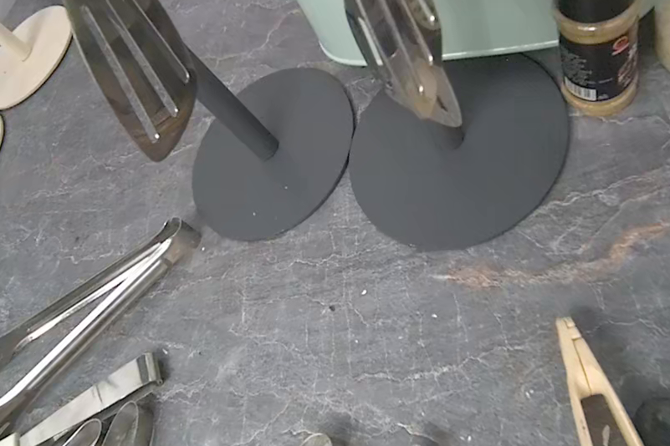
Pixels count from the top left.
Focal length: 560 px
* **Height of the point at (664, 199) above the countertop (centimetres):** 0.0
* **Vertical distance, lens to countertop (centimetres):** 30.0
